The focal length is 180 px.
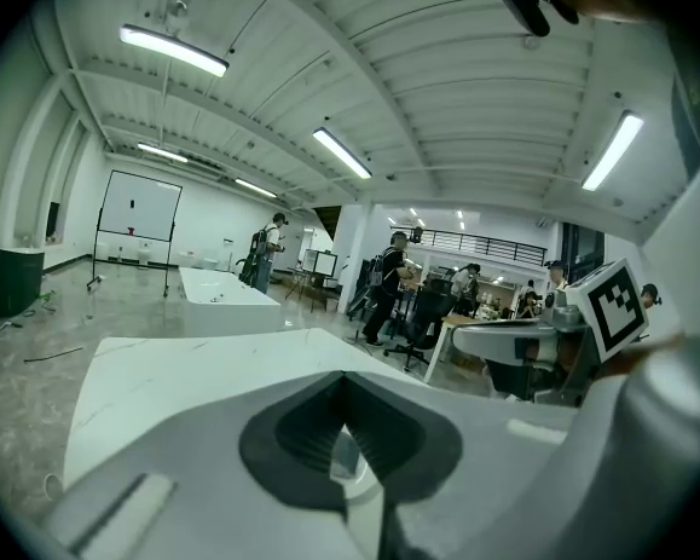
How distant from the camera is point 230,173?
149.85 inches

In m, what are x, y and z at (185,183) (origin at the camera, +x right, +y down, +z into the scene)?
(-4.156, -2.481, 3.306)

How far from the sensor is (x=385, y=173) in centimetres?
297.0

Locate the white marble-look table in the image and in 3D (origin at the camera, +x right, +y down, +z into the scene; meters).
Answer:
[181, 364], at (-0.350, 0.180, 0.276)

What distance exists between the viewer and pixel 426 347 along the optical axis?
205.8cm

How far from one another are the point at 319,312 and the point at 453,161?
11.799ft

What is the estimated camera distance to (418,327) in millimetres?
2073

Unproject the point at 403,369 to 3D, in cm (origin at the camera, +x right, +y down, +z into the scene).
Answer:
(66.5, 110.9, 209.3)

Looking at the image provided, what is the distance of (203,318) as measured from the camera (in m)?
1.081

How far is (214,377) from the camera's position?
11.37 inches

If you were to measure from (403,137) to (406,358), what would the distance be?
2.889 m

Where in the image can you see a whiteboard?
(139, 207)

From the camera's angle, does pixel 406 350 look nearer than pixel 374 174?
Yes

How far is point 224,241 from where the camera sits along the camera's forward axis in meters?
4.300

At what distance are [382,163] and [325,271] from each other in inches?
88.49

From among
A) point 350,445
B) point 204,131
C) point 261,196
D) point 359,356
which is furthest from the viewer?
point 261,196

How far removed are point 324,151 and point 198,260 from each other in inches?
161.80

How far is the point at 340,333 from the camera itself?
2906 millimetres

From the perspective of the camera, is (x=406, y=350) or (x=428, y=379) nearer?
(x=428, y=379)
